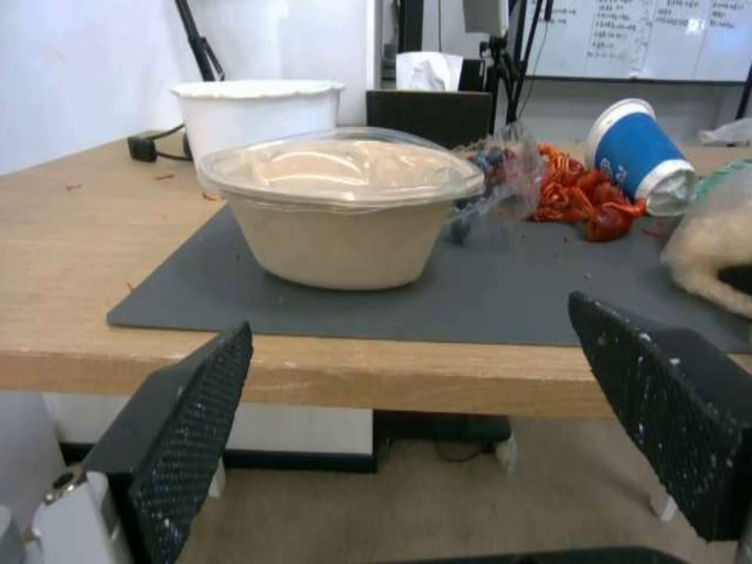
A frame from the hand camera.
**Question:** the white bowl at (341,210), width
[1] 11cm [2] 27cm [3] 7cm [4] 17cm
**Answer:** 4

